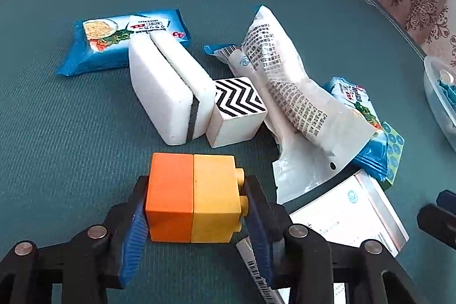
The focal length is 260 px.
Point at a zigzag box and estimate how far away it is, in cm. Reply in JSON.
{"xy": [238, 114], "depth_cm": 14.1}
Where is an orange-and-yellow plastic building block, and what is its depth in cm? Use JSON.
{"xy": [194, 201], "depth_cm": 9.9}
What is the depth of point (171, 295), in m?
0.101
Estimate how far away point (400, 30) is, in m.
0.396
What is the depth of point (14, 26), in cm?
20.7
